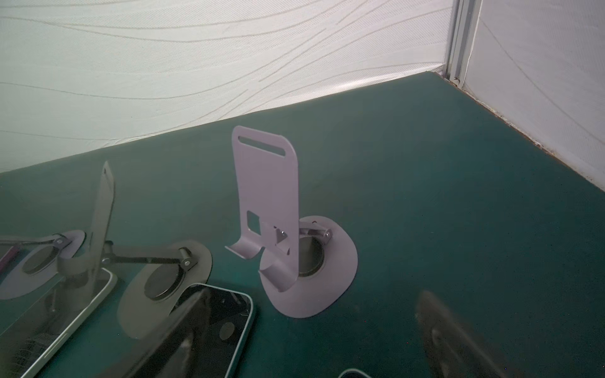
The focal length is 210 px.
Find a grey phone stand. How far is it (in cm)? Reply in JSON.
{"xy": [307, 271], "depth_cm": 18.0}
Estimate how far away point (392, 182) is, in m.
0.238
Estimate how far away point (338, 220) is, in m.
0.216
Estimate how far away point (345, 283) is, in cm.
17.0
